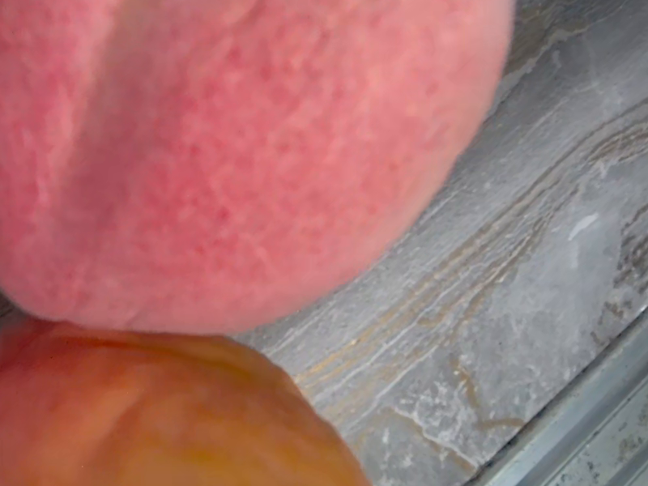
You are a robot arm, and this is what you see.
> Out of the spot at pixel 488,462 and the spot at pixel 612,347, which is closer in?
The spot at pixel 488,462.
> Out of the spot at pixel 546,202 and the spot at pixel 386,313, which is closer in?
The spot at pixel 386,313.
> What's the length of the vector from the spot at pixel 458,245 to the spot at pixel 612,347?
80 mm.
> For this image, determine the depth of the spot at pixel 438,425.
171 mm.
> The spot at pixel 458,245: less than 71 mm from camera? Answer yes or no.
No.
> the depth at the spot at pixel 351,364?
150 mm.
